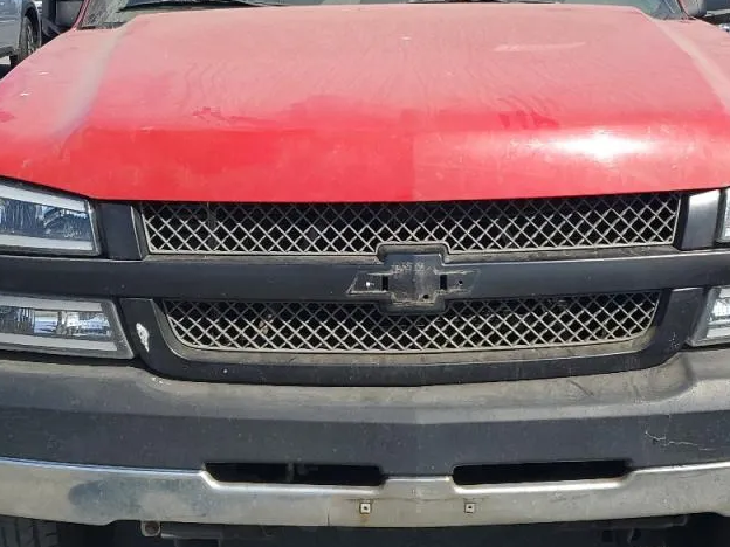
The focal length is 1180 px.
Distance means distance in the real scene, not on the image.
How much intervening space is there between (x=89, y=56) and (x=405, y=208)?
1180 mm

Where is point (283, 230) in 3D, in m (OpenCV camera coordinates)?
(-0.17, -0.09, 2.45)

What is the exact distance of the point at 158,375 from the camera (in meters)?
2.51

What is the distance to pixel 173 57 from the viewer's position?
2.99m

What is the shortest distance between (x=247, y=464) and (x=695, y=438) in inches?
36.2

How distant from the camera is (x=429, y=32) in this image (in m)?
3.15

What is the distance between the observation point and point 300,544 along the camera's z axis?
3.48 m

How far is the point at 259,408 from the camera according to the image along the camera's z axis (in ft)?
7.90

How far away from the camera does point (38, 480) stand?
2482 mm

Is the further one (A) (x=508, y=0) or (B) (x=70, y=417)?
(A) (x=508, y=0)

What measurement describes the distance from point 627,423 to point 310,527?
0.70m

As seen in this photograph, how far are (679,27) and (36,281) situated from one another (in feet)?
6.50

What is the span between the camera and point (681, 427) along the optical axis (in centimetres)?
241

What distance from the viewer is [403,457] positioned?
238cm

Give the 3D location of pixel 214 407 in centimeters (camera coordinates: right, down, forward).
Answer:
(-31, 27, 242)

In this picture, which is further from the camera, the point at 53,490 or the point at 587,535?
the point at 587,535

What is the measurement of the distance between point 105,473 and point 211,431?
0.80 ft

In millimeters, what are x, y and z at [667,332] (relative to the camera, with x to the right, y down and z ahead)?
(639, 124, 2494)

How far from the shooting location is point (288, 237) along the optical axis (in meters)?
2.45

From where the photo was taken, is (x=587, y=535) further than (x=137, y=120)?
Yes

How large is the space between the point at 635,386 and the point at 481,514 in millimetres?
415
